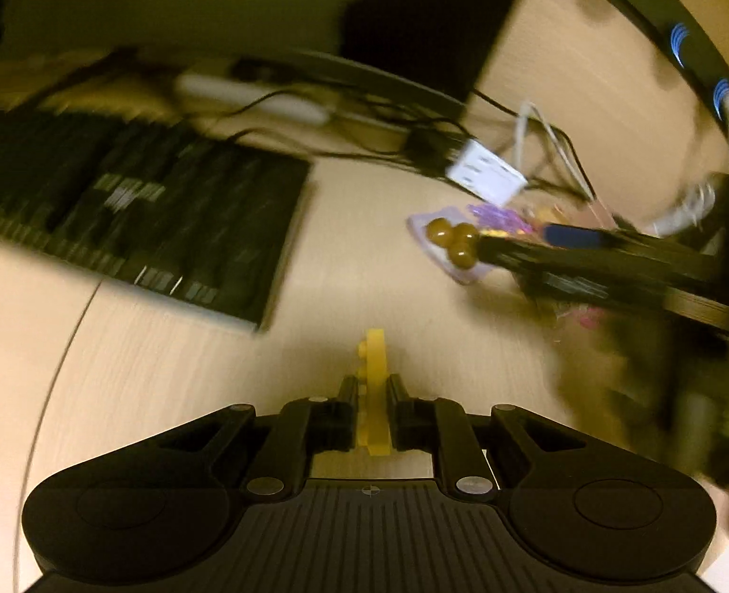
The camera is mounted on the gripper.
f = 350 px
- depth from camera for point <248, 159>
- 21.4 cm
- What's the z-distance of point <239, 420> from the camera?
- 8.6 cm
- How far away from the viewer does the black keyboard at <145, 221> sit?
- 17.3 cm
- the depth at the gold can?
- I don't see any gold can in this image.
